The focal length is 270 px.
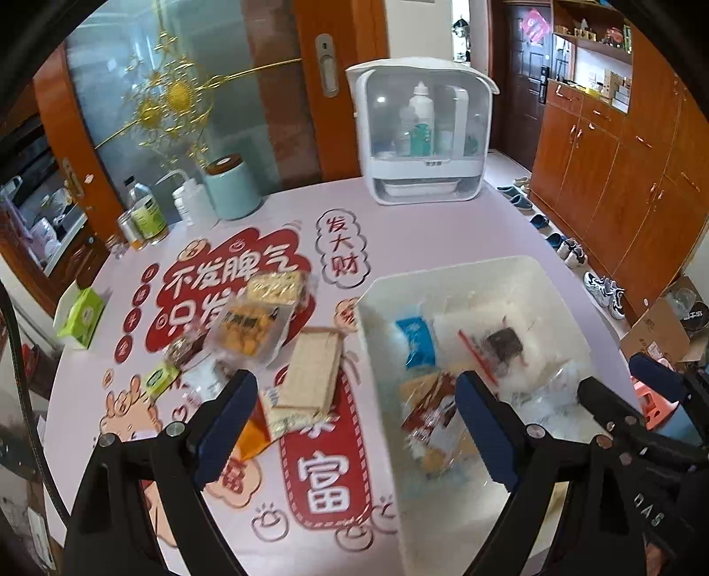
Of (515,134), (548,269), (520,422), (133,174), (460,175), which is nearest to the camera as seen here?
(520,422)

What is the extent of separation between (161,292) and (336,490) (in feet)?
1.568

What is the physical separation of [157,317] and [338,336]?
1.153ft

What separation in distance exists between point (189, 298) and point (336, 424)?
0.342 m

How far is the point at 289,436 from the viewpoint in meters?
0.277

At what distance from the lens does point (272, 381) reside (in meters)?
0.323

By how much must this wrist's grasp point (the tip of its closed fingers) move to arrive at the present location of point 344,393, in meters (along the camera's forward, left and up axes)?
(0.176, 0.010, -0.074)

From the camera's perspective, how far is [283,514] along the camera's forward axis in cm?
21.9

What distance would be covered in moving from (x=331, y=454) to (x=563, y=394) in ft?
0.844

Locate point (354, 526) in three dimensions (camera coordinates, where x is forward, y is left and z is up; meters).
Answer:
(0.208, -0.002, -0.232)

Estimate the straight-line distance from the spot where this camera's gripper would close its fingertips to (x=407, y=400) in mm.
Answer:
156

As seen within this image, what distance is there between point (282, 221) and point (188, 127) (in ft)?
1.160

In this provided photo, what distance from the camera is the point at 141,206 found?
19.45 inches

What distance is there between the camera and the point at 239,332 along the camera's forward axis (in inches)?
12.67

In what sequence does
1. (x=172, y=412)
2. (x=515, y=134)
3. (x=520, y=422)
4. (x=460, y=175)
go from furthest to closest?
1. (x=515, y=134)
2. (x=460, y=175)
3. (x=172, y=412)
4. (x=520, y=422)

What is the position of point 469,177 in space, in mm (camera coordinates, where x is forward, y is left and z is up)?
(483, -239, 251)

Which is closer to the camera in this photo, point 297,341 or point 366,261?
point 297,341

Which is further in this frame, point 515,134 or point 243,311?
point 515,134

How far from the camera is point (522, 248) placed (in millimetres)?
426

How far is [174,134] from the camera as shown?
0.466 m

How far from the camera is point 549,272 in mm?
384

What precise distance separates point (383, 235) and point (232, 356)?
12.72 inches

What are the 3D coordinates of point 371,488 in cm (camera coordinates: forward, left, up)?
(23.4, -2.0, -19.5)

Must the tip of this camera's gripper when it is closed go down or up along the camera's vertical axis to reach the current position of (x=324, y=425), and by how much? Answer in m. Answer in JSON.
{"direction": "down", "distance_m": 0.106}

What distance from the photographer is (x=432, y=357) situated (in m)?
0.297

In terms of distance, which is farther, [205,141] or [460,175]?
[205,141]

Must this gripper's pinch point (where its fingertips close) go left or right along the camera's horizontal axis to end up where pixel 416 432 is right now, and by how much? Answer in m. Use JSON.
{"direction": "right", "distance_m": 0.060}
